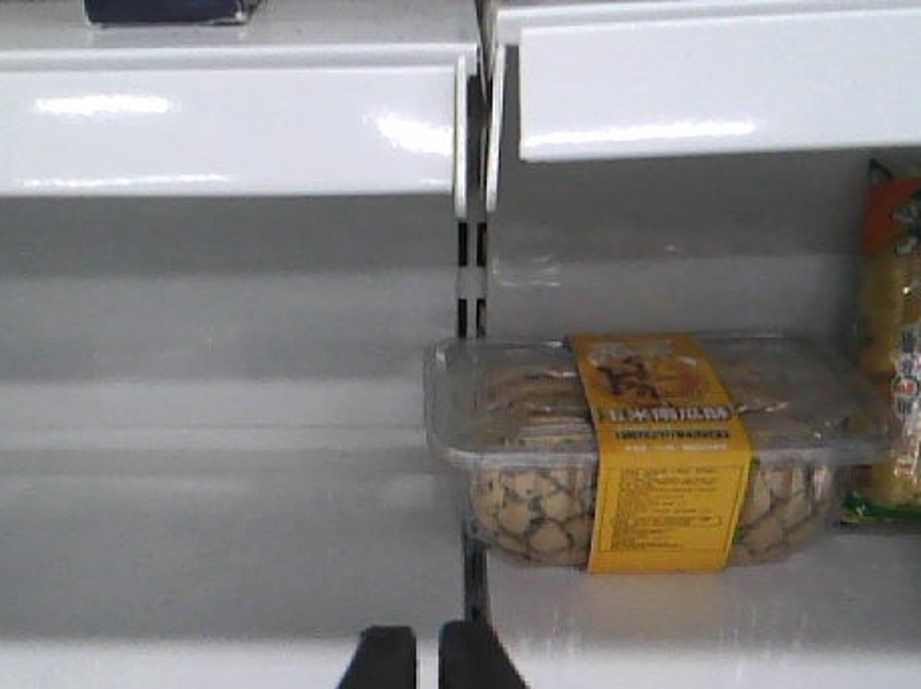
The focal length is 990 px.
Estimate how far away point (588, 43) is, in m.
0.21
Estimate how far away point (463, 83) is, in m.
0.23
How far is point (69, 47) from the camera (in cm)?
24.4
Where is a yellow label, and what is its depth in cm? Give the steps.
Pixel: (674, 446)
Opposite edges: (600, 456), (748, 443)
Size in the image = sqrt((748 - 600)^2 + (456 - 443)^2) = 149 px
Actual size: about 7.2 cm
Distance from the camera = focal length * actual size / size in the image = 990 * 7.2 / 149 = 47.8 cm
